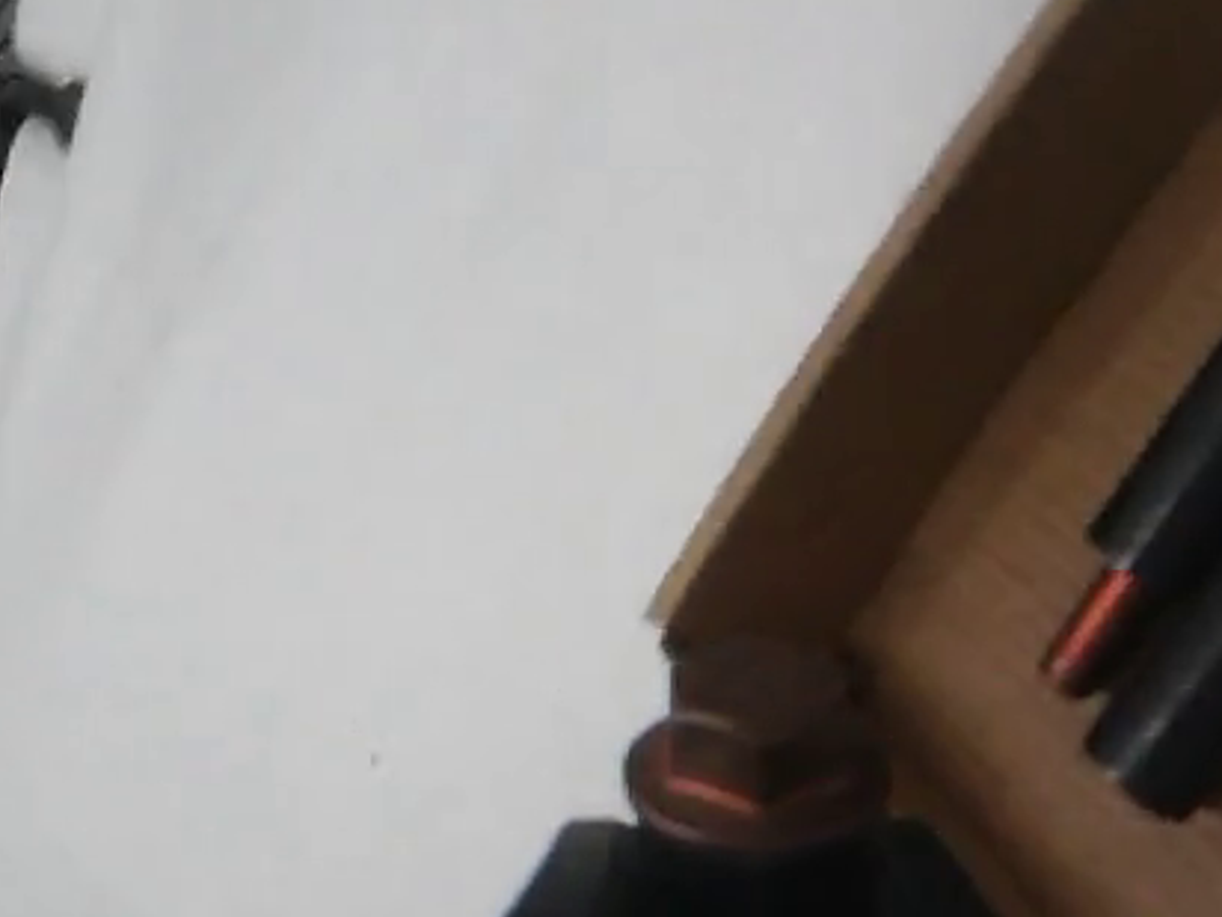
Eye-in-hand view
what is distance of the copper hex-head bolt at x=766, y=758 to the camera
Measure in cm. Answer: The depth at the copper hex-head bolt at x=766, y=758 is 10.6 centimetres.
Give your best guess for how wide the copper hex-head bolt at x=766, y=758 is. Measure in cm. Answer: For the copper hex-head bolt at x=766, y=758, the width is 1.9 centimetres.
